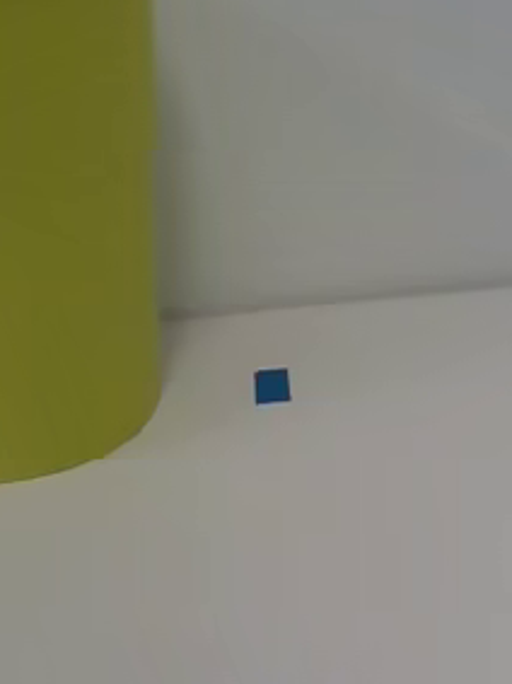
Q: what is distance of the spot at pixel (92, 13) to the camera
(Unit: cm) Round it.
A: 38 cm.
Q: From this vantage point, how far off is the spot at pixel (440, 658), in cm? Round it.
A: 33 cm.
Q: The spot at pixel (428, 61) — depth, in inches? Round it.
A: 22 in.
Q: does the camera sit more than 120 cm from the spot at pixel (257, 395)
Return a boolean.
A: False
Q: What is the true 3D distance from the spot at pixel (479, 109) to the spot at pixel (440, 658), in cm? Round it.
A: 36 cm.
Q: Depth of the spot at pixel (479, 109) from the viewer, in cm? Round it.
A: 58 cm.
